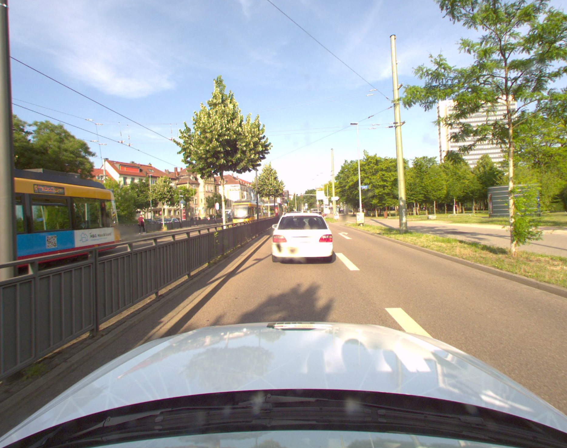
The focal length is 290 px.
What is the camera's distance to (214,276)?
256 inches

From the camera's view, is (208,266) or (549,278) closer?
(549,278)

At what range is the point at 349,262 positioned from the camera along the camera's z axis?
334 inches

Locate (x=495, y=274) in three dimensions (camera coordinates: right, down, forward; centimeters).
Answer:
(476, 111, 659)

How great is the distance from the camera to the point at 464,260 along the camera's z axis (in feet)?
25.9

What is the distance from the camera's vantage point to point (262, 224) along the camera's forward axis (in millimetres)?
18987

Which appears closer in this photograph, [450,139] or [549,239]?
[450,139]

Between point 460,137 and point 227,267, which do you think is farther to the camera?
point 460,137

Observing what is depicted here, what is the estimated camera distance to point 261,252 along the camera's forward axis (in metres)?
11.0

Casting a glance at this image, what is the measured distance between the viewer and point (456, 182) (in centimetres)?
4345

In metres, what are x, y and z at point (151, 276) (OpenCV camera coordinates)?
(-2.02, 0.79, 4.56)

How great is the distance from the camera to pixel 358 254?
10028mm

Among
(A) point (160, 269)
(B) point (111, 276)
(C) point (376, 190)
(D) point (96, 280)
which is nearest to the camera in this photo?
(D) point (96, 280)

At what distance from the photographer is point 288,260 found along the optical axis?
8919 mm

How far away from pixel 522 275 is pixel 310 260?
16.0ft

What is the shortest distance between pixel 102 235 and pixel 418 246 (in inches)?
515

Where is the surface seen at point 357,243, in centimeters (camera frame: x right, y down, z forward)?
(333, 86, 1321)

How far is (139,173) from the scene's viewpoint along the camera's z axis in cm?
7856

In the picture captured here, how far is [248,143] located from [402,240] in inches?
303

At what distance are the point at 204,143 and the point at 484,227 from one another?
51.6ft

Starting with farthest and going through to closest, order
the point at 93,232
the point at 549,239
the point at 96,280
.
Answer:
1. the point at 93,232
2. the point at 549,239
3. the point at 96,280

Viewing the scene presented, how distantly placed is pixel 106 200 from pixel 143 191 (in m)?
59.2

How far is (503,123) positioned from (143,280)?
30.7ft
